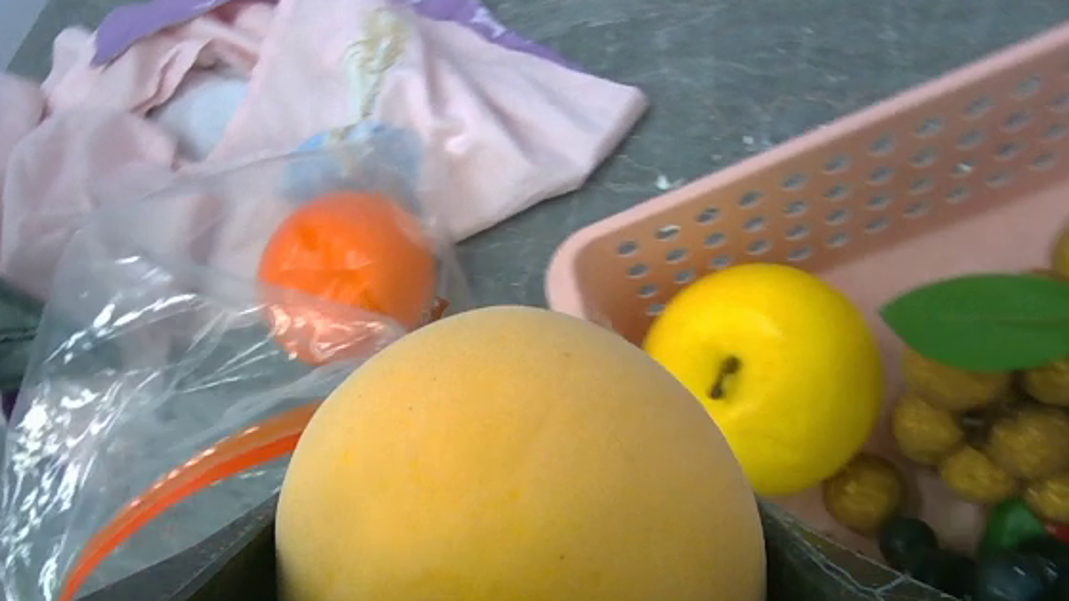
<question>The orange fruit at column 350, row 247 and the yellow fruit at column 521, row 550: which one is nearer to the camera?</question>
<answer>the yellow fruit</answer>
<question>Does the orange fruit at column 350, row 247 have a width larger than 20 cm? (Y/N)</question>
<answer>N</answer>
